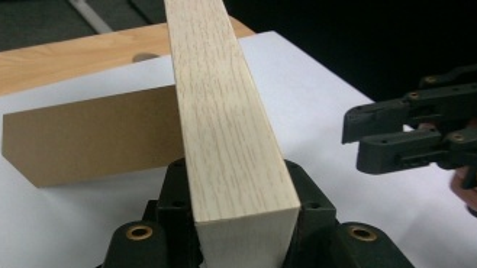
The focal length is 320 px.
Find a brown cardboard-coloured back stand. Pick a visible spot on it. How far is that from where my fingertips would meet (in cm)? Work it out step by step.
Where the fingertips would meet: at (229, 194), depth ≈ 11.4 cm
Brown cardboard-coloured back stand: at (89, 142), depth ≈ 23.5 cm
Forward = object depth − fingertip depth = 23.5 − 11.4 = 12.1 cm
Right of the fingertips ≈ -9.5 cm
Down from the fingertips ≈ -3.1 cm
Distance = √(forward² + right² + down²) = √(12.1² + (-9.5)² + (-3.1)²) = 15.7 cm
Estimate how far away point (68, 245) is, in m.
0.236
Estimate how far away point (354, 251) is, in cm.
6.7
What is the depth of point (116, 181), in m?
0.282
